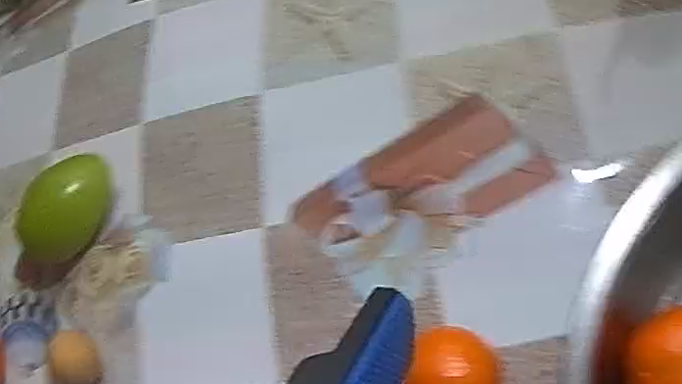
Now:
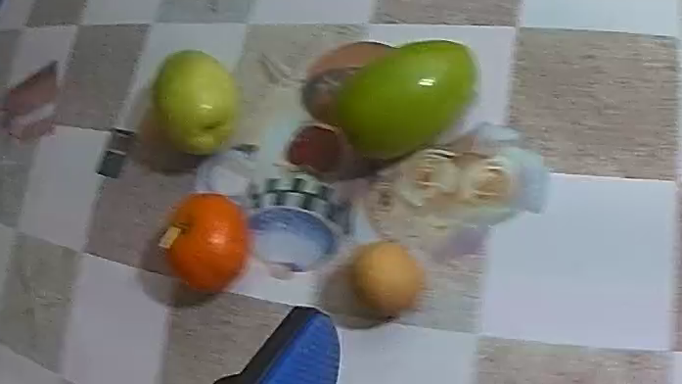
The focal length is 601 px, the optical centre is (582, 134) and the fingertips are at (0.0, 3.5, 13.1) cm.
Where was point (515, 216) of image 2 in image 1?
[151, 288]
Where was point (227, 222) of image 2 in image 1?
out of view
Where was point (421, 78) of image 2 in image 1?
[66, 188]
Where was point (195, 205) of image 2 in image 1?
out of view
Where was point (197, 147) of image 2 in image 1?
out of view
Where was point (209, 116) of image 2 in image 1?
out of view
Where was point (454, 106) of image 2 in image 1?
[103, 205]
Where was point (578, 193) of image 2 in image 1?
[191, 257]
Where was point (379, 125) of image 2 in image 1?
[42, 236]
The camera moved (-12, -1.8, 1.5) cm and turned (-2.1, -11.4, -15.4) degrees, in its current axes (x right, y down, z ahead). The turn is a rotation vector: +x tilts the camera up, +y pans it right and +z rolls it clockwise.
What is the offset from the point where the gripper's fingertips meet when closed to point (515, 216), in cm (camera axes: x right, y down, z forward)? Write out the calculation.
Same point in image 1: (151, 288)
Lens distortion: too large to triangulate
Depth ~ 21.2 cm
Right of the camera = (x - centre x) * depth / focal length = (515 - 582) * 21.2 / 601 = -2.4 cm
Down from the camera = (y - centre y) * depth / focal length = (216 - 134) * 21.2 / 601 = 2.9 cm
Offset = (right, down, depth) - fingertips = (-2.4, 2.9, 21.2) - (0.0, 3.5, 13.1) = (-2.4, -0.6, 8.1) cm
If I closed now, would that point be between the fingertips? no
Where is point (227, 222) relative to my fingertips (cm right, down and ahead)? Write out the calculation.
Same point in image 1: out of view, so can't triangulate
Depth ~ 18.9 cm
Right of the camera ~ -12.9 cm
Down from the camera ~ 3.2 cm
Offset = (right, down, depth) - fingertips = (-12.9, 3.2, 18.9) - (0.0, 3.5, 13.1) = (-12.9, -0.3, 5.8) cm
If I closed now, would that point be between the fingertips? no
